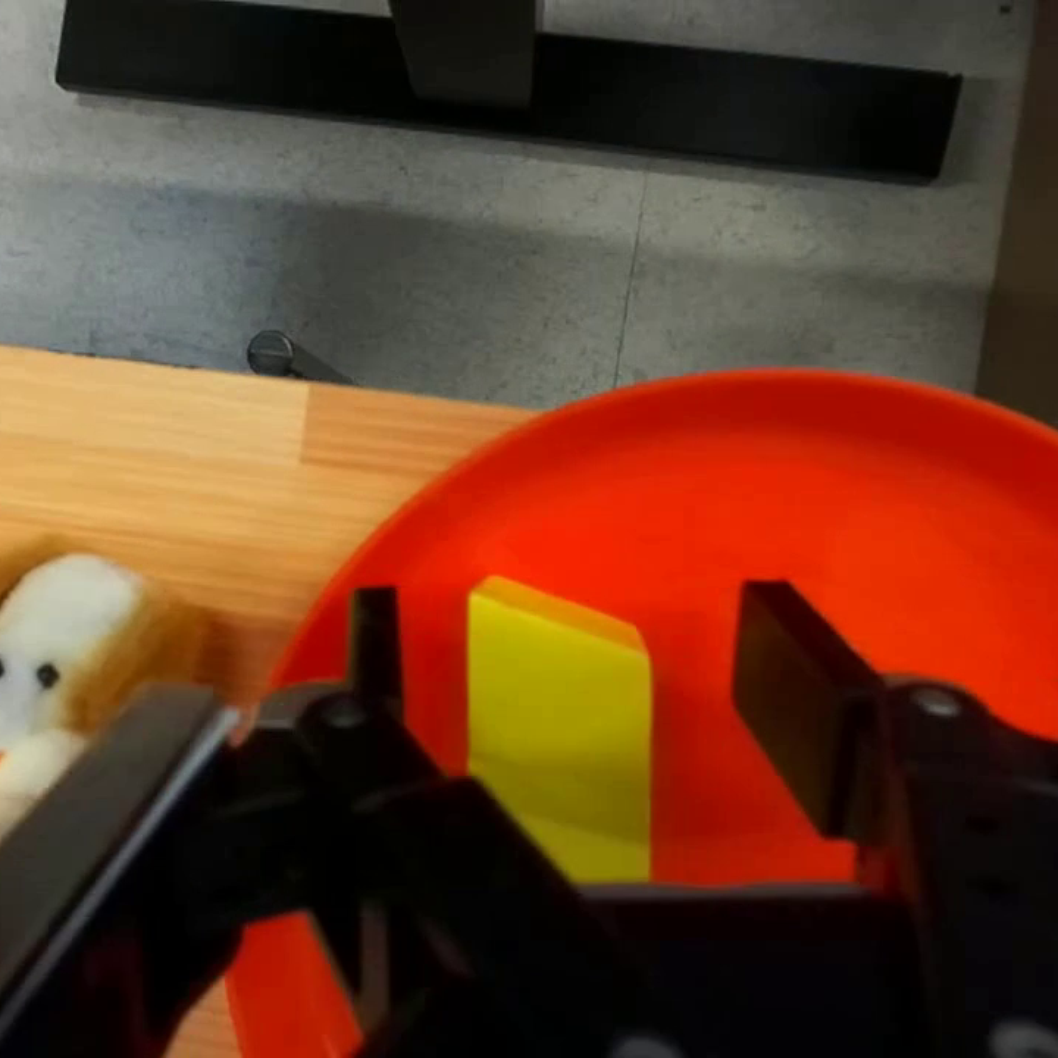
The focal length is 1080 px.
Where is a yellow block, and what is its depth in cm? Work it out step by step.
Pixel: (560, 722)
Endpoints: (468, 730), (650, 730)
Apparent span = 650 - 468 = 182 px
True span ≈ 3.0 cm
Distance from the camera = focal length * true span / apparent span = 1080 * 3.0 / 182 = 17.8 cm
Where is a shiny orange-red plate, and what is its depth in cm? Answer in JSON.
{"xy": [947, 487], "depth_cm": 18.3}
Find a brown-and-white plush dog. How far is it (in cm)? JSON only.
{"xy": [19, 722], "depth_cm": 18.3}
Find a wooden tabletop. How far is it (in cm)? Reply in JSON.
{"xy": [168, 469], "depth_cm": 21.3}
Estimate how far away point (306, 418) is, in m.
0.209
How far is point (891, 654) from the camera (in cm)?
18.8
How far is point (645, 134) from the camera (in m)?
0.739
